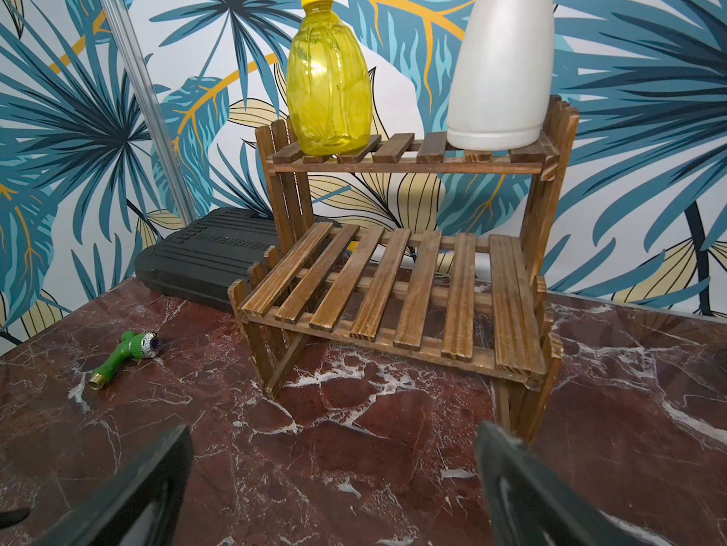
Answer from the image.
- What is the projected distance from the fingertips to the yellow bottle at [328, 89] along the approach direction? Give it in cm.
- 27.4 cm.
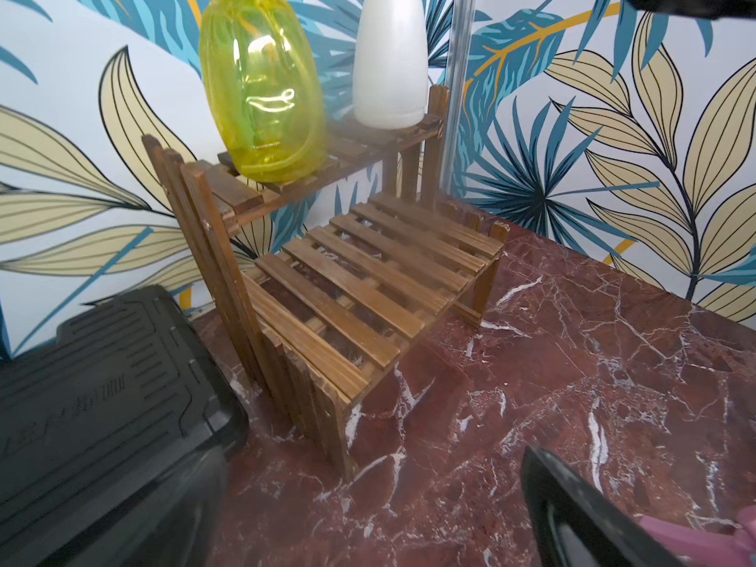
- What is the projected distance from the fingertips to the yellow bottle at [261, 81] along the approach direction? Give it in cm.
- 18.0 cm.
